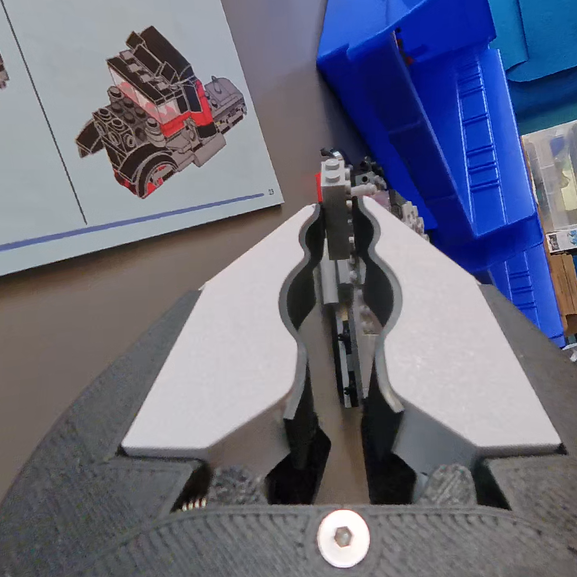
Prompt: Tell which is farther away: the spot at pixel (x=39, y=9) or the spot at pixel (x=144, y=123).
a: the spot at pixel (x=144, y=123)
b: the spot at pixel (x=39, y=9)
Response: a

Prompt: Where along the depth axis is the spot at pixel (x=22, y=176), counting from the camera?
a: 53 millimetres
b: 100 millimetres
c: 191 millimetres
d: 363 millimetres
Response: b

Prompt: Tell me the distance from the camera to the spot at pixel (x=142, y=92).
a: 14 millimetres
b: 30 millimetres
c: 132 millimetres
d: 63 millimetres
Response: c

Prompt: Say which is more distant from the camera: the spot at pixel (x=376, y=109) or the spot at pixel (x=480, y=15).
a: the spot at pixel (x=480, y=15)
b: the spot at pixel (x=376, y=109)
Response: a

